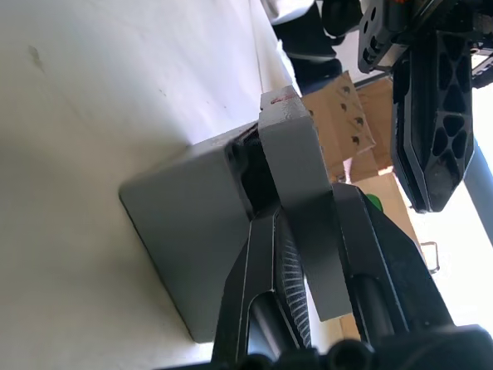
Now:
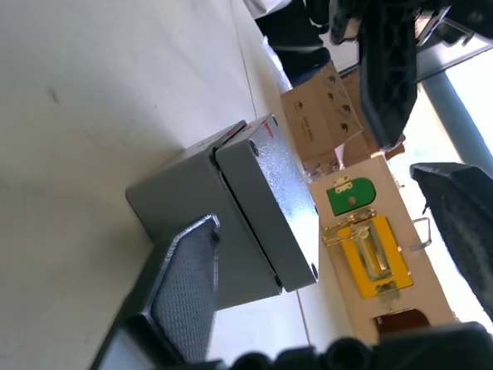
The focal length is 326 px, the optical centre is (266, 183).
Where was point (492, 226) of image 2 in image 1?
on the gripper
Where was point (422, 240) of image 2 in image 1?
[430, 267]
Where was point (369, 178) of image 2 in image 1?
[377, 195]
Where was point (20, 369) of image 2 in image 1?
out of view
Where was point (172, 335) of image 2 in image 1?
on the gripper
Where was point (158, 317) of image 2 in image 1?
on the gripper
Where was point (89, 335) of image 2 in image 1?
out of view
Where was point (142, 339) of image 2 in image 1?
on the gripper
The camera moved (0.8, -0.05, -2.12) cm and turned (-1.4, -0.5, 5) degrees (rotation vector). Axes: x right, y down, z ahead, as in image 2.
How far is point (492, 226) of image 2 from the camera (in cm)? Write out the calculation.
In image 1: it moves with the camera, so can't triangulate
Depth by eye ≈ 6.5 cm
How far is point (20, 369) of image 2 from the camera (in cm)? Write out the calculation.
In image 1: out of view, so can't triangulate
Depth by eye ≈ 6.7 cm
